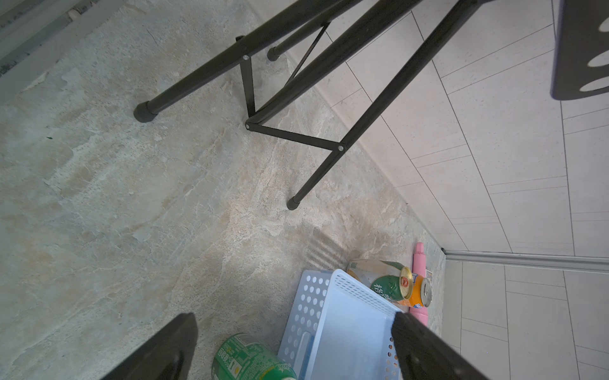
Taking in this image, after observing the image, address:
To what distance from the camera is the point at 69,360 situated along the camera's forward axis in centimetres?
19.3

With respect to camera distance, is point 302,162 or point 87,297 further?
point 302,162

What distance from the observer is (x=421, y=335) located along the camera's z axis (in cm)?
7.4

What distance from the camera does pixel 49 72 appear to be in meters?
0.206

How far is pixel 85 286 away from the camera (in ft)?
0.674

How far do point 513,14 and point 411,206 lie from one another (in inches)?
19.69

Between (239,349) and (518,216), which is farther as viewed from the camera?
(518,216)

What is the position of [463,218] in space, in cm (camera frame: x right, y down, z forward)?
(53.1, 5.4, 66.9)

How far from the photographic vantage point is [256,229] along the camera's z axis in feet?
1.080

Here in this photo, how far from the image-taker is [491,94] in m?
0.372

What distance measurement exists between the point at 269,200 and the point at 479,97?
415 mm

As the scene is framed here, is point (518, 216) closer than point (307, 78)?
No

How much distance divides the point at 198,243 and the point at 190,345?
20.4cm

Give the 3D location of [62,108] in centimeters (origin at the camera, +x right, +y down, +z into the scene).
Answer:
(-22.9, -8.5, 20.9)

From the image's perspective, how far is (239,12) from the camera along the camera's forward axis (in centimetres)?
35.3

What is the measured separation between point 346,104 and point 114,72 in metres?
0.402

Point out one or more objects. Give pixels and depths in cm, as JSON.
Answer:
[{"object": "dark green can", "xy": [386, 279], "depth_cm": 38.3}, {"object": "tiled wall", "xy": [494, 131], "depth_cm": 42.3}, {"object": "stone floor", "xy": [114, 197], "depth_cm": 22.7}, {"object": "light-blue basket", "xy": [308, 306], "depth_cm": 30.9}, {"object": "orange can", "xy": [417, 296], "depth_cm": 42.3}]

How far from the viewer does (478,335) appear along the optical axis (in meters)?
0.728
